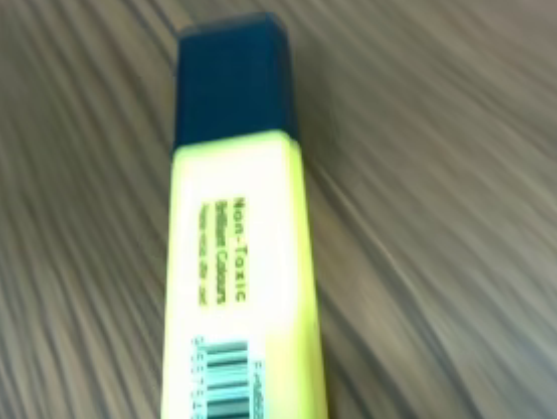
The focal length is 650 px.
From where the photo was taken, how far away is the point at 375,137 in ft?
0.450

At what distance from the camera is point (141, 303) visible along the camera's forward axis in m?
0.126

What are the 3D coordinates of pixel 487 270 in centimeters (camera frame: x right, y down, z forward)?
(3.7, 1.1, 11.8)

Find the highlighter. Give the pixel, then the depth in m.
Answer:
[240, 266], 0.106 m

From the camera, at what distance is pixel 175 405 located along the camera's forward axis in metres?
0.094

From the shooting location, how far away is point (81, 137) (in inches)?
5.95

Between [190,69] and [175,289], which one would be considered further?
[190,69]

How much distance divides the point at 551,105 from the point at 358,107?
3.9 cm

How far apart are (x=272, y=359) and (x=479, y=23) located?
0.094 meters

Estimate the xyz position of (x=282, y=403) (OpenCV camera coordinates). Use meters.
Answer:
(0.001, 0.028, 0.092)

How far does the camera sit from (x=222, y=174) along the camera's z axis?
0.387 feet

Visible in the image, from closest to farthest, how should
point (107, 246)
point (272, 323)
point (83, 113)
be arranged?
1. point (272, 323)
2. point (107, 246)
3. point (83, 113)

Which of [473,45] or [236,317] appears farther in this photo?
[473,45]

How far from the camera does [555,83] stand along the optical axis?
13.7 centimetres

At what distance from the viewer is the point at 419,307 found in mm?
116

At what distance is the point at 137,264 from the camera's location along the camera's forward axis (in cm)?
13.1

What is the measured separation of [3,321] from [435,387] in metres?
0.085

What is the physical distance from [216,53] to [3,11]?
8.1 cm
